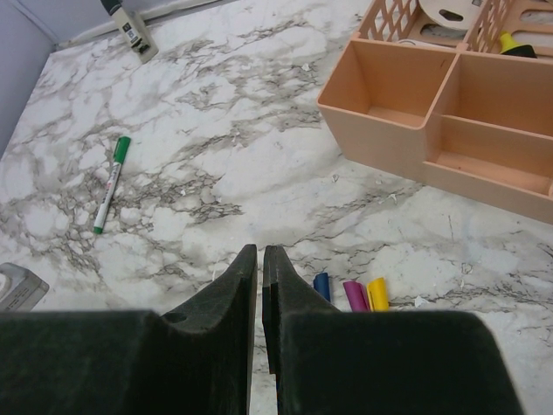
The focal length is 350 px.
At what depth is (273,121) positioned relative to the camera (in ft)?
1.278

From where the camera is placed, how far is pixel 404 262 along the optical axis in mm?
279

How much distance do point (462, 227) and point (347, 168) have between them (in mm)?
113

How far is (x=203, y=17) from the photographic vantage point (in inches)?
20.62

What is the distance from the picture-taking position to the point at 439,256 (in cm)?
27.0

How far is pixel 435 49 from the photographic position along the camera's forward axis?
0.773 ft

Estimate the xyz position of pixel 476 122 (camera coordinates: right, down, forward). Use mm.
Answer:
(137, -58, 233)

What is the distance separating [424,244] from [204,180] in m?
0.246

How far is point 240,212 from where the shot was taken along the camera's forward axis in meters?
0.364

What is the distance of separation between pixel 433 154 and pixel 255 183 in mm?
178

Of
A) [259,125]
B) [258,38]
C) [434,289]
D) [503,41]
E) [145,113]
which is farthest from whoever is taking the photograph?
[145,113]

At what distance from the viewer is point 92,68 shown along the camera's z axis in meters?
0.610

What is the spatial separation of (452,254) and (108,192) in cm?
40.9

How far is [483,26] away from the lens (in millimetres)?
254

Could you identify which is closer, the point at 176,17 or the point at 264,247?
the point at 264,247

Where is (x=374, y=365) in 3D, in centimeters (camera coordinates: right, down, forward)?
(0.9, 1.5, 3.2)

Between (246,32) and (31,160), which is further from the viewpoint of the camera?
(31,160)

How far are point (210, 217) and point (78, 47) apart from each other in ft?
1.737

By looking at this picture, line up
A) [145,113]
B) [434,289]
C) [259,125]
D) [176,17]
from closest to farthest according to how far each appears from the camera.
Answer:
[434,289], [259,125], [145,113], [176,17]

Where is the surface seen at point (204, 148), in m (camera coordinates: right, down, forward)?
(-0.087, -0.071, 0.420)

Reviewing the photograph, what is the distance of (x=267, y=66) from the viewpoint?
425mm

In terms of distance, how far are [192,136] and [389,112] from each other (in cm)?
24.0

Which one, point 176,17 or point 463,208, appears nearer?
point 463,208
